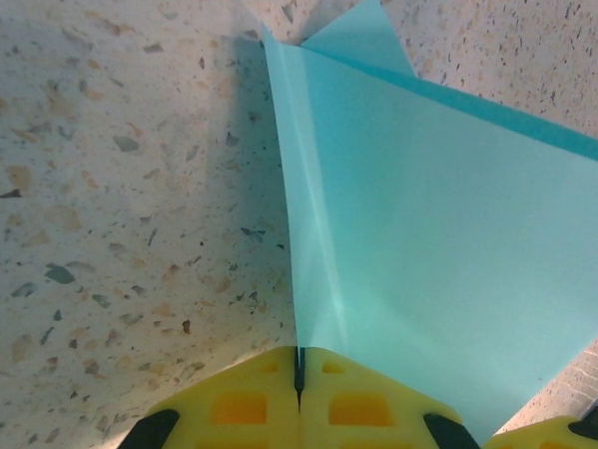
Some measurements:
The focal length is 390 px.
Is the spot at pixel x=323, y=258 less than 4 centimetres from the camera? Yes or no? No
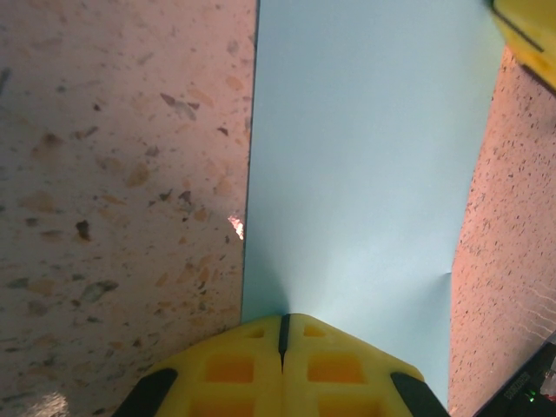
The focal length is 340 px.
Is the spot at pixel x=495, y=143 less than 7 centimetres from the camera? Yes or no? No
